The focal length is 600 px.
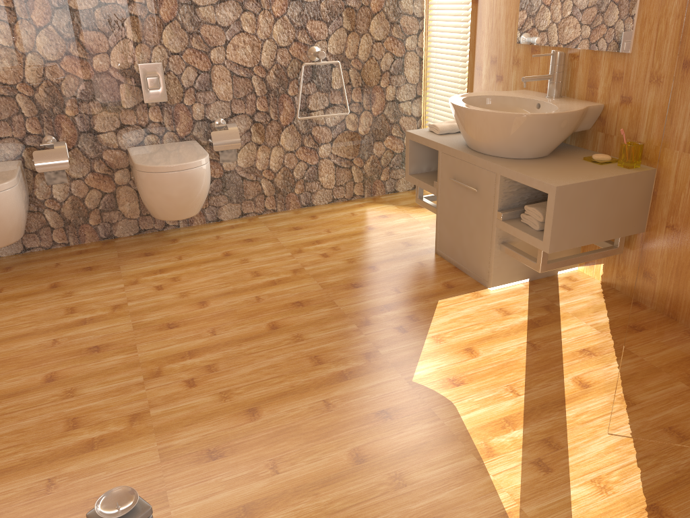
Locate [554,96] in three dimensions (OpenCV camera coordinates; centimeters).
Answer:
(94, -73, 269)

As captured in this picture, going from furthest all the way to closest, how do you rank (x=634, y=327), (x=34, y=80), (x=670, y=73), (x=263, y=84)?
(x=263, y=84)
(x=34, y=80)
(x=670, y=73)
(x=634, y=327)

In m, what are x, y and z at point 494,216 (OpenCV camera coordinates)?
(0.64, -0.18, 2.55)

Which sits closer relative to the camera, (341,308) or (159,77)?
(341,308)

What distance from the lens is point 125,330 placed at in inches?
96.0

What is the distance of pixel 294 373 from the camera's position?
2126 millimetres

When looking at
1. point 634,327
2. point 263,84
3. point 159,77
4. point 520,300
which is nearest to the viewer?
point 634,327

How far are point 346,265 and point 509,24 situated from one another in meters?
1.45

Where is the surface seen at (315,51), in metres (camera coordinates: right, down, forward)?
(-0.17, -1.18, 3.40)

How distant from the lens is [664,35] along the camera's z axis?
221 centimetres

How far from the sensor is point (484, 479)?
1.64 metres

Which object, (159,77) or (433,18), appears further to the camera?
(433,18)

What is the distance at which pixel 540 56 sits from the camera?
9.24 feet

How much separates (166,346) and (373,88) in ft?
6.93

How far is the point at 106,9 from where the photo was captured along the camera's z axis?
2949 mm

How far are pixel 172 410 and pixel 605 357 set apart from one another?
153cm

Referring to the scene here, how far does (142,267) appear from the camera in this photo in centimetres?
302

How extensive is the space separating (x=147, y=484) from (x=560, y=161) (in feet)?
6.40

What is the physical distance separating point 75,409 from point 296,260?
1.34m

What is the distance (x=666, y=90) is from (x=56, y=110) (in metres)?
2.77

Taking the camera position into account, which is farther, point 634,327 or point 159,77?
point 159,77

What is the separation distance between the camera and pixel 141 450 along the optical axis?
178cm

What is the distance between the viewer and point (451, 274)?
283cm
